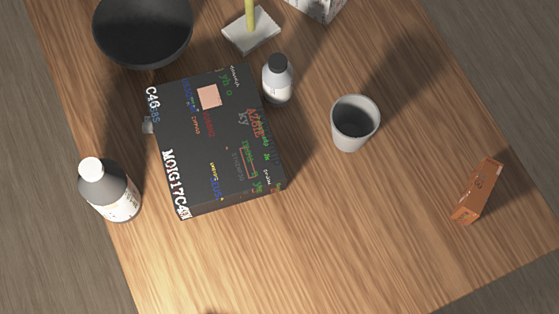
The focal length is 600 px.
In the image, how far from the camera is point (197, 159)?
0.922 meters

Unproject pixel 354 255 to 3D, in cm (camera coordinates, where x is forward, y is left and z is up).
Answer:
(93.1, -11.6, -15.2)

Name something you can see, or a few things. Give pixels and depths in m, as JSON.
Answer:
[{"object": "bowl", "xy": [143, 24], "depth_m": 1.065}, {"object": "cup", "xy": [353, 121], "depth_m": 0.998}, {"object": "bottle", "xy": [277, 80], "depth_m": 0.935}]

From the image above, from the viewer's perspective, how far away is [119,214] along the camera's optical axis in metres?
0.901

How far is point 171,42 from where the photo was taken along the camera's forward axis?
105.2cm

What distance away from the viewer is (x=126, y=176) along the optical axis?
2.831 feet

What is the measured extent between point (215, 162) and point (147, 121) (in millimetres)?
159

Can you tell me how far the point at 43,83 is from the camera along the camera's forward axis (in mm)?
2025

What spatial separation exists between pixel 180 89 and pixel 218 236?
24.1 cm

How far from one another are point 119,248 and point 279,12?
493 mm

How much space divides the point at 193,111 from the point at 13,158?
1.215 metres

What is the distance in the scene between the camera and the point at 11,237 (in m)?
1.845

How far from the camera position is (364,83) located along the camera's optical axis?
1034 millimetres

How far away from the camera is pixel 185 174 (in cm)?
91.4

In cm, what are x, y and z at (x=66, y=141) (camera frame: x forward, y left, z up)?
(195.4, 68.5, 5.0)
